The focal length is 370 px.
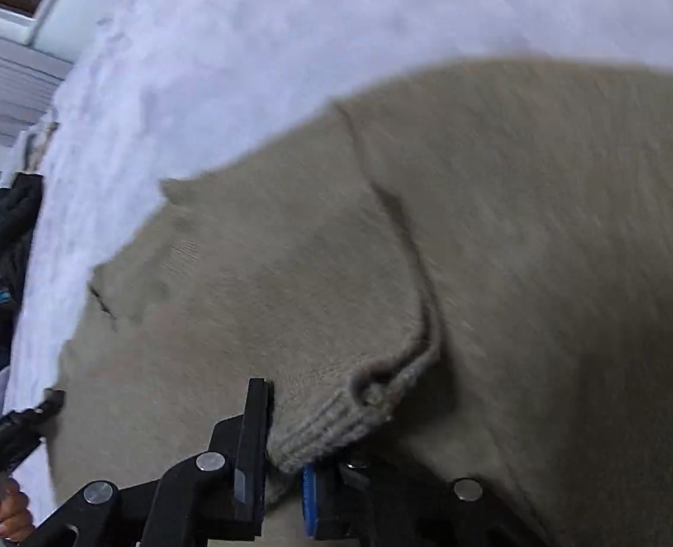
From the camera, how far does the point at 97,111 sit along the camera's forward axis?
1.354ft

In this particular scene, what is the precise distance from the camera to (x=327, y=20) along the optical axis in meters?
0.141

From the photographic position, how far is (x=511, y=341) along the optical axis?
7.7 cm

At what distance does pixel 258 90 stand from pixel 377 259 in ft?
0.375

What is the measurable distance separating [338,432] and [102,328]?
215mm

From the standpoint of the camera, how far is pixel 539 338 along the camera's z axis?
2.88 inches

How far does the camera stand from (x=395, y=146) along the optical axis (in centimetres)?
10.6

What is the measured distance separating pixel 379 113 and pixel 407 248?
48 millimetres

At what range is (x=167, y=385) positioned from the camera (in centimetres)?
15.4

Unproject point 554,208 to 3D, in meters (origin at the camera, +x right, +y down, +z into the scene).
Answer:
(0.053, -0.016, 0.075)

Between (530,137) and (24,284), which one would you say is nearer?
(530,137)

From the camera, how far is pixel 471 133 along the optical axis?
0.298 feet

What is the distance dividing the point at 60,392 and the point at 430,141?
14.67 inches

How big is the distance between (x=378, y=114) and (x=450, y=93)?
1.02 inches

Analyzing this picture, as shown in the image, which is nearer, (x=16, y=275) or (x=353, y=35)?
(x=353, y=35)

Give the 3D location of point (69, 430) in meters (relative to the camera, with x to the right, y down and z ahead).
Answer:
(-0.227, 0.135, 0.231)

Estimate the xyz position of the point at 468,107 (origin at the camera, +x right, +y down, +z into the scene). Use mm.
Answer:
(39, -47, 92)

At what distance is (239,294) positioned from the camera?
0.132 metres

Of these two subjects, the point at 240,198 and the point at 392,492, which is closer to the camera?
the point at 392,492

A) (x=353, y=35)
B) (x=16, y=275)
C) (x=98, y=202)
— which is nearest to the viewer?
(x=353, y=35)

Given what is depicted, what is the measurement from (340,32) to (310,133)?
55mm

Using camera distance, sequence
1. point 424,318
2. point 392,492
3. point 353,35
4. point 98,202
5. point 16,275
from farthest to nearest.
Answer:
point 16,275 > point 98,202 > point 353,35 > point 424,318 > point 392,492

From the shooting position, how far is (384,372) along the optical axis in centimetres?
8.5
